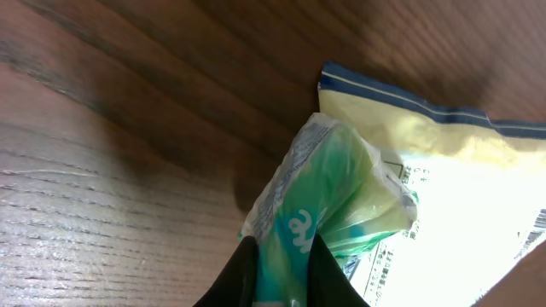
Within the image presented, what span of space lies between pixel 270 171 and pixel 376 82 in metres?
0.064

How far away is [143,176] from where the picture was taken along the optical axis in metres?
0.100

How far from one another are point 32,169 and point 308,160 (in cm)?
8.5

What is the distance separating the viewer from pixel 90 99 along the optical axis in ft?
0.281

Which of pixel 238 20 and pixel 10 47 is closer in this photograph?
pixel 10 47

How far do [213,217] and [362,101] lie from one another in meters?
0.082

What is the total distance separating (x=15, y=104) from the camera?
0.078 metres

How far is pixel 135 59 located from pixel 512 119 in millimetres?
257

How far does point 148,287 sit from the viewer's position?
0.375ft

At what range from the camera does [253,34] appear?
103mm

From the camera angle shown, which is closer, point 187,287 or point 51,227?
point 51,227

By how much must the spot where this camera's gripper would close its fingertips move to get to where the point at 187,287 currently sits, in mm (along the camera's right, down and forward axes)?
(-39, 26, 28)

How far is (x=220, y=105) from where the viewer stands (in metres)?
0.105

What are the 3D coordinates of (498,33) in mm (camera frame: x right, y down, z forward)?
(138, -74, 169)

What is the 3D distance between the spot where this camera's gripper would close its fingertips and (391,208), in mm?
44

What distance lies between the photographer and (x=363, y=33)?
0.124 m

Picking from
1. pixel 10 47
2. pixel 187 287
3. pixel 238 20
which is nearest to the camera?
pixel 10 47

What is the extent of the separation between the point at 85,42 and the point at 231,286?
8.0 cm

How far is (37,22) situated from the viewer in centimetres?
7.5

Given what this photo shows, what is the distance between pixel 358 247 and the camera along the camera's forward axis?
9.8 centimetres

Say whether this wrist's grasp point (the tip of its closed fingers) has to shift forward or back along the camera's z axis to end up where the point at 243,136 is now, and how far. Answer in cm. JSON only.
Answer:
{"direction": "forward", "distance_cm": 1.8}

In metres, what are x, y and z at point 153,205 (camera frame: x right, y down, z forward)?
(-0.046, 0.020, 0.105)

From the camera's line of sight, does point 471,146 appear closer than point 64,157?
No

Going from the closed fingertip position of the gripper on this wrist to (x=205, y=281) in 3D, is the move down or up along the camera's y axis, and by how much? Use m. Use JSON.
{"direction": "down", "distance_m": 0.025}

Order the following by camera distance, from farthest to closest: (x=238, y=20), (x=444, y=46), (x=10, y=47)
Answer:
(x=444, y=46)
(x=238, y=20)
(x=10, y=47)

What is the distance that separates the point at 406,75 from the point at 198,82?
107 mm

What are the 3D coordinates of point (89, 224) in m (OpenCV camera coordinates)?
(-0.066, 0.025, 0.097)
